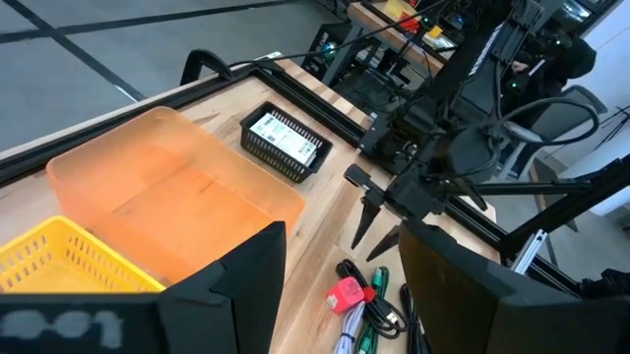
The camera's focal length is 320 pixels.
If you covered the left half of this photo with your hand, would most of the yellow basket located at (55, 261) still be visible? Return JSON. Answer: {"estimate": "no"}
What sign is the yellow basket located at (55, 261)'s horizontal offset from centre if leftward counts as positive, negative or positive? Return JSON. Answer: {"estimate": "positive"}
